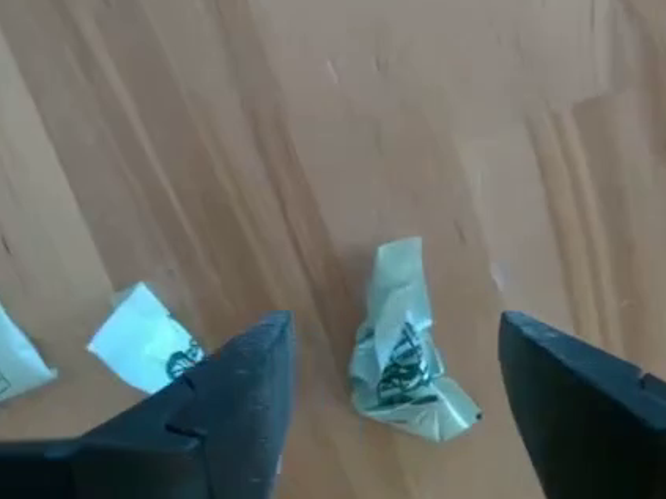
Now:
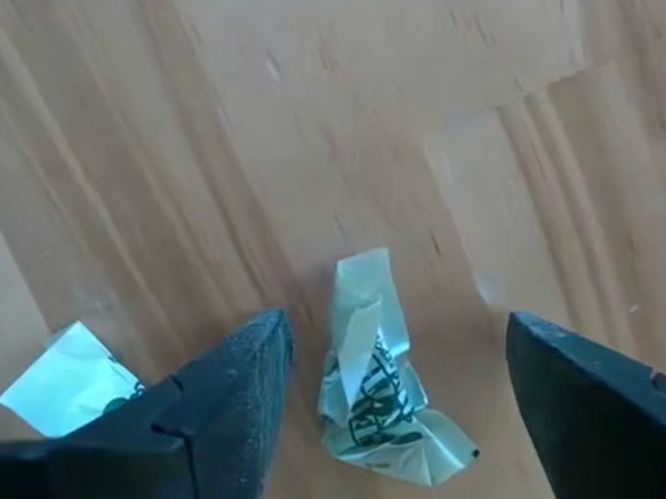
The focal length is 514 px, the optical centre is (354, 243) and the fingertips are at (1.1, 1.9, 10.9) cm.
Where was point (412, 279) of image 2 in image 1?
[439, 263]
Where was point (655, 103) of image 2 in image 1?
[663, 129]
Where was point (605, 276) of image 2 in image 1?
[603, 275]
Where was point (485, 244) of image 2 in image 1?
[503, 238]
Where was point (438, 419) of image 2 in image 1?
[450, 386]
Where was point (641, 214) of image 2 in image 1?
[639, 228]
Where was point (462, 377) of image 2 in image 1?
[473, 349]
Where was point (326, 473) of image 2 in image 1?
[352, 427]
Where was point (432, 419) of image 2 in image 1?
[445, 386]
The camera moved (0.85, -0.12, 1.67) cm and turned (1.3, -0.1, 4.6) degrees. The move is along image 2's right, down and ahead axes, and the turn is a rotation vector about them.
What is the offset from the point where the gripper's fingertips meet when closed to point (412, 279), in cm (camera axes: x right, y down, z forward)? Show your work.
In image 1: (439, 263)
Lens distortion: small
With the camera's turn undone = (439, 263) rotated by (-1.3, 0.1, -4.6) degrees = (442, 268)
Parallax in x = 442 - 412 = 30 px
Pixels from centre = 442 - 354 = 88 px
Depth = (focal length * move right - pixels from centre * move ahead) / parallax = (514 * 0.85 - 88 * 1.67) / 30 = (436.9 - 146.96) / 30 = 289.94 / 30 = 9.7 cm
Right of the camera = (x - centre x) * depth / focal length = (412 - 354) * 9.7 / 514 = 1.1 cm
Down from the camera = (y - centre y) * depth / focal length = (279 - 243) * 9.7 / 514 = 0.7 cm
From the fingertips = (right, down, depth) - fingertips = (1.1, 0.7, 9.7) - (1.1, 1.9, 10.9) = (0.0, -1.2, -1.2) cm
Would the fingertips close on that exact spot? maybe
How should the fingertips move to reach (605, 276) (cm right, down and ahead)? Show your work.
In image 1: (603, 275)
Lens distortion: small
With the camera's turn undone = (603, 275) rotated by (-1.3, 0.1, -4.6) degrees = (607, 267)
Parallax in y = 267 - 276 = -9 px, too small to triangulate
Estimated depth: about 9.6 cm
Right of the camera = (x - centre x) * depth / focal length = (605 - 354) * 9.6 / 514 = 4.7 cm
Down from the camera = (y - centre y) * depth / focal length = (276 - 243) * 9.6 / 514 = 0.6 cm
From the fingertips = (right, down, depth) - fingertips = (4.7, 0.6, 9.6) - (1.1, 1.9, 10.9) = (3.6, -1.3, -1.3) cm
Would the fingertips close on that exact spot? maybe
